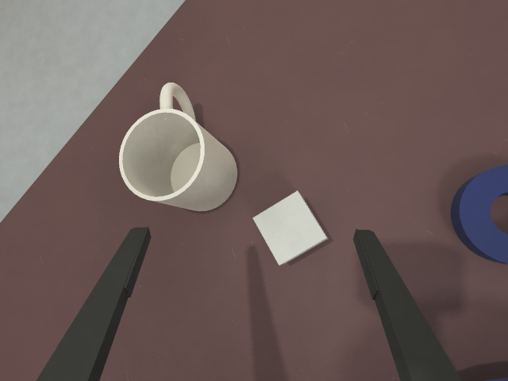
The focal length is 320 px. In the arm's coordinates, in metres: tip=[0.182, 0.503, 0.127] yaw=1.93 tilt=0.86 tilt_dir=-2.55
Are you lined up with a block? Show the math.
Block: pixel (290, 228)
Where the gripper would land, going straight down: (288, 237)
Offset right in the image ≈ 0.002 m
Offset up in the image ≈ 0.007 m
Image right, in the arm's axes = (cos(yaw), sin(yaw)) = (cos(1.93), sin(1.93)) = (-0.352, 0.936)
Image up, in the arm's axes = (-sin(yaw), cos(yaw)) = (-0.936, -0.352)
Move = offset right · image right + offset up · image up = 0.002 · (-0.352, 0.936) + 0.007 · (-0.936, -0.352) = (-0.007, -0.001) m
New position = tip + move = (0.182, 0.503) + (-0.007, -0.001) = (0.175, 0.502) m
Distance to move = √((-0.007)² + (-0.001)²) = 0.007 m
Lined up (within 0.02 m)? 0.007 < 0.02, so yes
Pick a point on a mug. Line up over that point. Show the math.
Mug: pixel (175, 156)
Where the gripper would land, going straight down: (288, 237)
Offset right in the image ≈ -0.114 m
Offset up in the image ≈ 0.077 m
Image right, in the arm's axes = (cos(yaw), sin(yaw)) = (cos(1.93), sin(1.93)) = (-0.352, 0.936)
Image up, in the arm's axes = (-sin(yaw), cos(yaw)) = (-0.936, -0.352)
Move = offset right · image right + offset up · image up = -0.114 · (-0.352, 0.936) + 0.077 · (-0.936, -0.352) = (-0.032, -0.134) m
New position = tip + move = (0.182, 0.503) + (-0.032, -0.134) = (0.150, 0.369) m
Distance to move = √((-0.032)² + (-0.134)²) = 0.138 m
Lined up already (within 0.02 m)? 0.138 ≥ 0.02, so no
